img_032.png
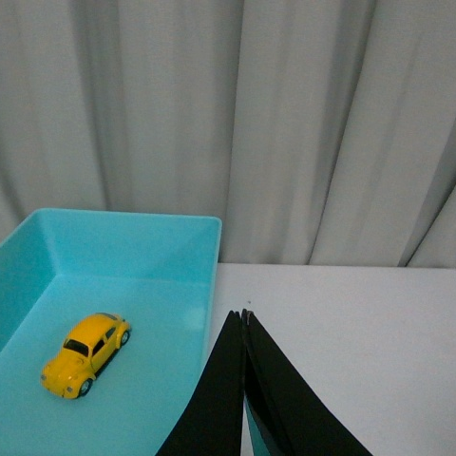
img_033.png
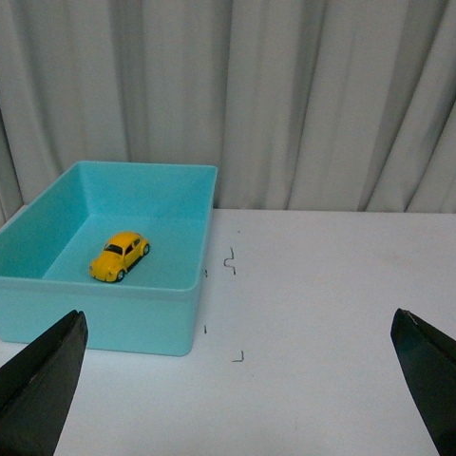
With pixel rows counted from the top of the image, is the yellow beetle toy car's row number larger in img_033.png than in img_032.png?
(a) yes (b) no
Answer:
(b) no
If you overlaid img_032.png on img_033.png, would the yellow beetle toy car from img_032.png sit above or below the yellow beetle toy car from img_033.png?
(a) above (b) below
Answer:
(b) below
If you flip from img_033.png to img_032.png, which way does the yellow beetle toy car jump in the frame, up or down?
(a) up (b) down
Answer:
(b) down
